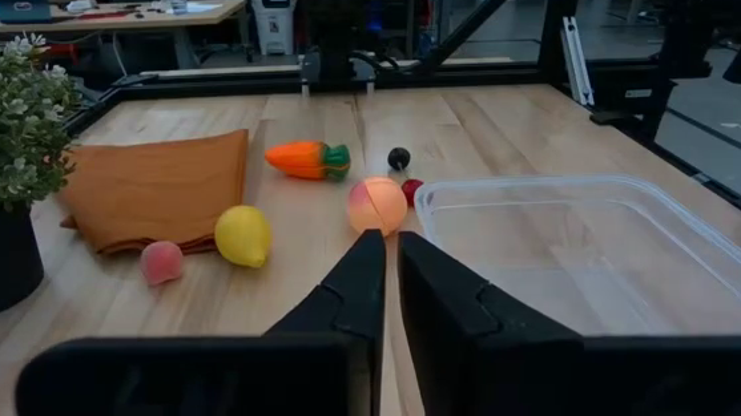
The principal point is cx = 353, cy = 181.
### From the gripper's fingertips, what is the position of the small pink ball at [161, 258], in centimeters? Axes: x right, y up, z forward.
(-15.4, -3.9, 21.4)

### How far and in which direction is the small yellow plastic lemon from the gripper's fingertips? Give it as x, y, z in centimeters using camera axes x right, y up, z forward.
(-9.4, -1.8, 21.7)

